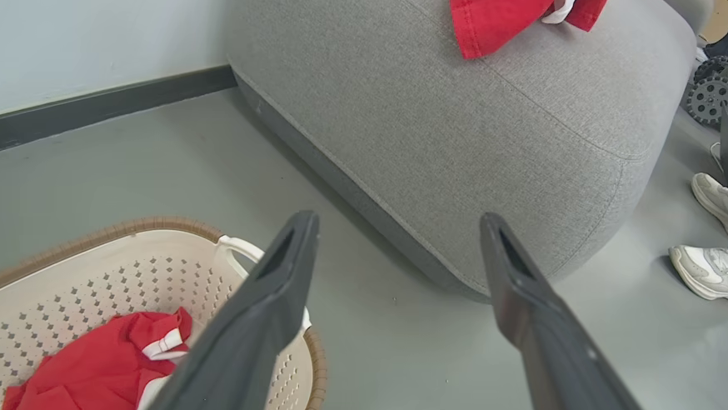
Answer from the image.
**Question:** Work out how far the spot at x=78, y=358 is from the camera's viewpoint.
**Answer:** 14.3 inches

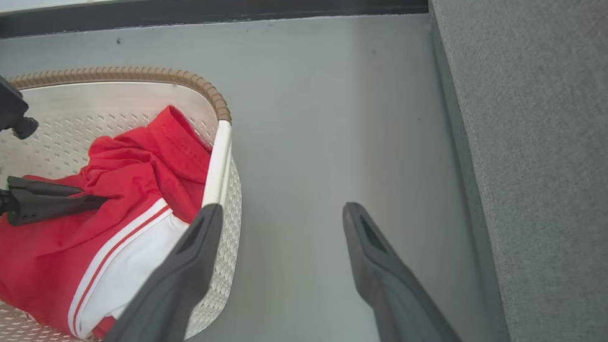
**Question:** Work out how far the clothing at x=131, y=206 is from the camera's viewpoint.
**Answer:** 10.1 inches

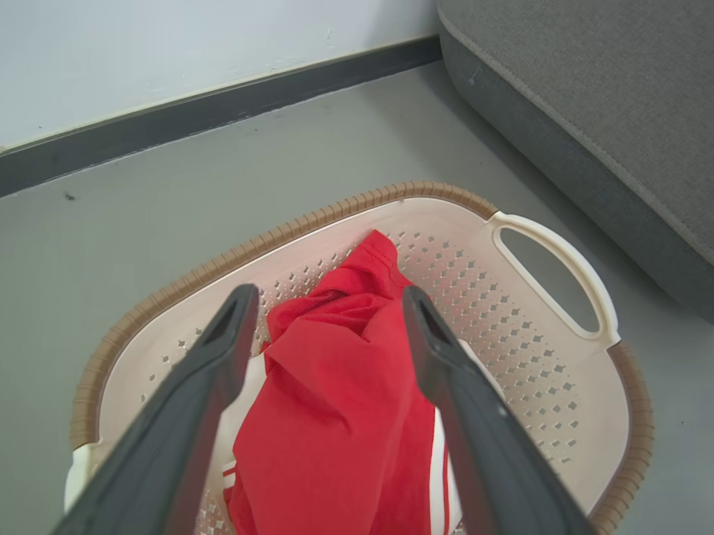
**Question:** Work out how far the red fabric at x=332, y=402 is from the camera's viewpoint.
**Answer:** 7.9 inches

